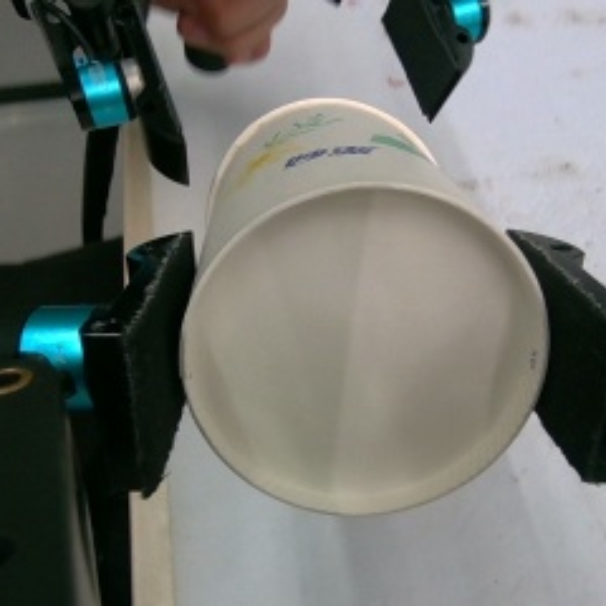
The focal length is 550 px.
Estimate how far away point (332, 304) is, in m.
0.081
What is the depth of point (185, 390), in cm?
8.6
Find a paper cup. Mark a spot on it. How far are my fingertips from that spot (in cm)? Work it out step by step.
Where the fingertips would meet: pixel (348, 334), depth ~ 11.2 cm
Paper cup: pixel (367, 321), depth ~ 8.2 cm
Forward = object depth - fingertip depth = 8.2 - 11.2 = -3.0 cm
Right of the fingertips ~ 0.0 cm
Down from the fingertips ~ -0.4 cm
Straight-line distance = sqrt(forward**2 + right**2 + down**2) = sqrt((-3.0)**2 + 0.0**2 + (-0.4)**2) = 3.0 cm
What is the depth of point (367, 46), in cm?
34.7
